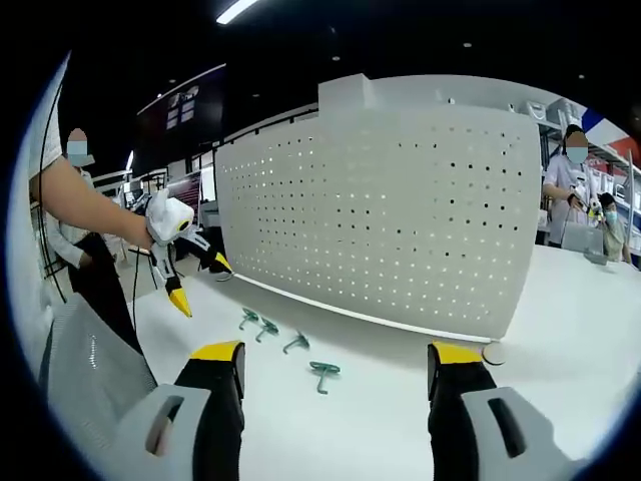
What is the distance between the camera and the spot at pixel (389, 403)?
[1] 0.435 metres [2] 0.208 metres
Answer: 2
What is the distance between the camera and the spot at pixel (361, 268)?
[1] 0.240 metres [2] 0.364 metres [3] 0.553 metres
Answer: 2
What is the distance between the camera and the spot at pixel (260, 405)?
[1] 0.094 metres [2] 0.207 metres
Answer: 2
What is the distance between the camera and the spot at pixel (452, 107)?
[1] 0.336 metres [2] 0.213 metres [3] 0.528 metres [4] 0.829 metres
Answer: 2
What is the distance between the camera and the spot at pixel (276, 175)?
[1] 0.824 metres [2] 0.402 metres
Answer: 2
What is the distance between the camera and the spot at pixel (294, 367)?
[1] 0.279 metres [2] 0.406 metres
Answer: 1
